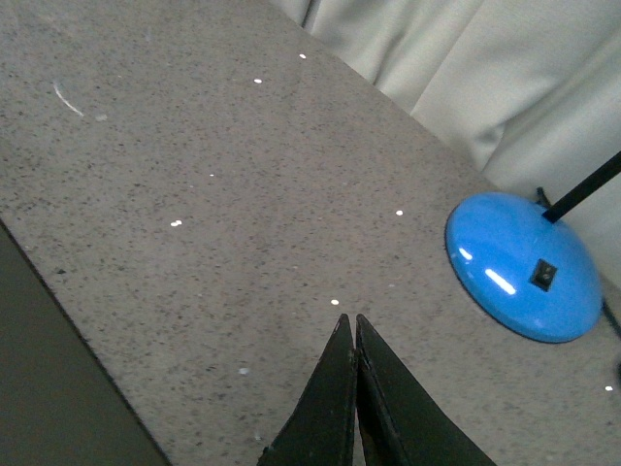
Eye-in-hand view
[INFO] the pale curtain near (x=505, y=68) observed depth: 0.320 metres.
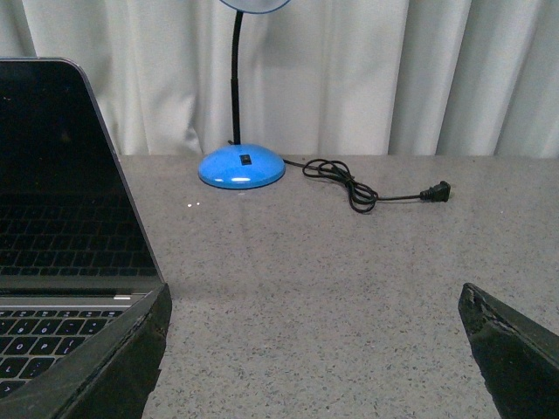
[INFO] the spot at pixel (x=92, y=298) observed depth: 0.325 metres.
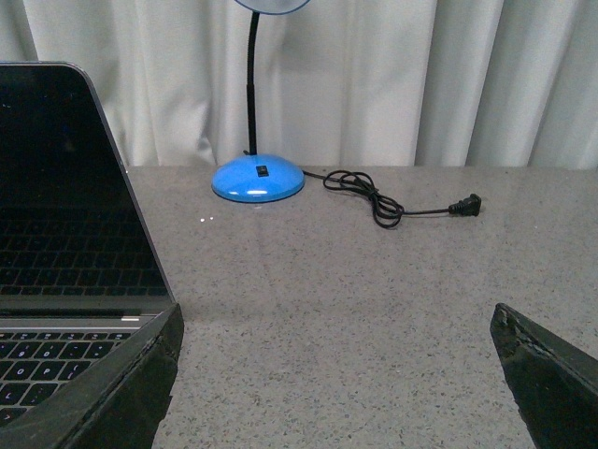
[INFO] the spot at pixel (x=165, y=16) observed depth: 0.507 metres.
